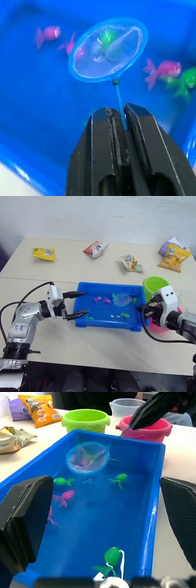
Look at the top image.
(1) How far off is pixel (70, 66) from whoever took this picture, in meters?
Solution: 0.191 m
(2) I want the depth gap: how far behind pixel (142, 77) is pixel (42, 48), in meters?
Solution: 0.051 m
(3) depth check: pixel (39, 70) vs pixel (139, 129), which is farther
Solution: pixel (39, 70)
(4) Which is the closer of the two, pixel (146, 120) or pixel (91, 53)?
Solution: pixel (146, 120)
